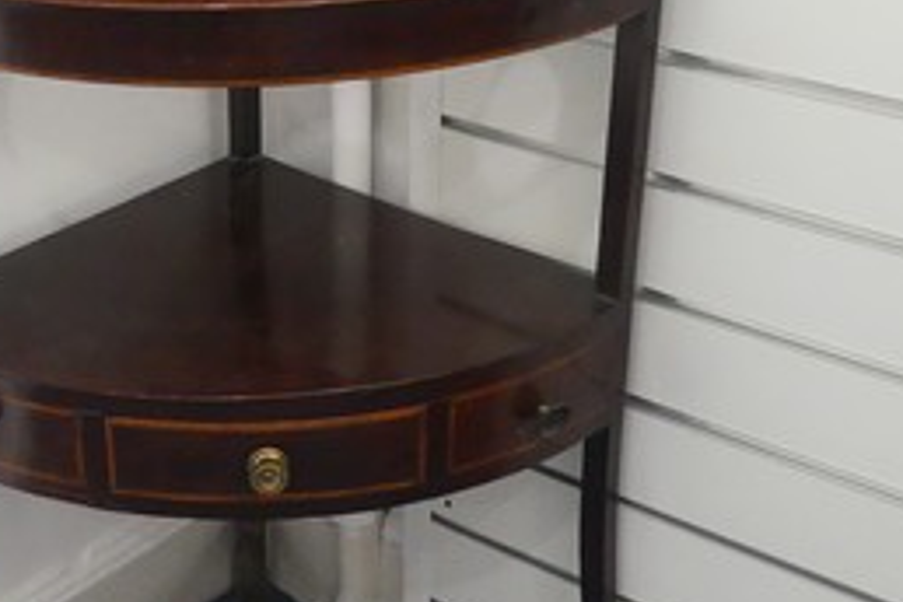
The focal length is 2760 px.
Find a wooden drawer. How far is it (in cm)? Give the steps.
Position in the image: (267, 460)
Endpoints: (110, 467), (425, 456)
Size in pixels = sqrt((425 - 110)^2 + (467 - 456)^2) = 315 px
True size ≈ 23.0 cm
Distance from the camera = focal length * true size / size in pixels = 2760 * 23.0 / 315 = 201.5 cm
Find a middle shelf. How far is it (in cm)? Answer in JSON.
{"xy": [250, 355], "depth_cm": 205.1}
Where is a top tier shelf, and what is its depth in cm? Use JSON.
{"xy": [246, 29], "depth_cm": 181.1}
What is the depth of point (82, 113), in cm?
230.2
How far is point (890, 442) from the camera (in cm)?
206.4
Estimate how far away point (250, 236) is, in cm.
226.5
